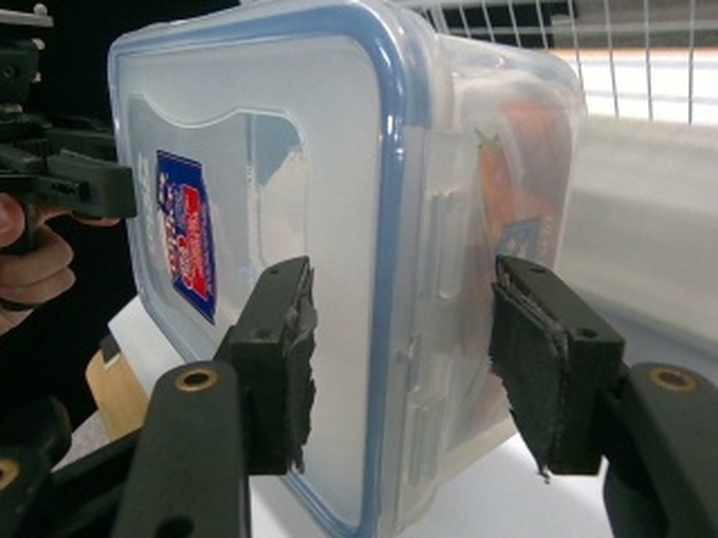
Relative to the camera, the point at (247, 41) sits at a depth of 12 cm.
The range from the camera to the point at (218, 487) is 5 cm.
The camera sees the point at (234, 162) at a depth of 16 cm.
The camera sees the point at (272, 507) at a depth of 30 cm.
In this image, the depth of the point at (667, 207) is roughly 29 cm.
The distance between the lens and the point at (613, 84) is 41 cm.
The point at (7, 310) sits 31 cm from the camera.
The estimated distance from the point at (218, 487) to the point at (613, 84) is 46 cm.
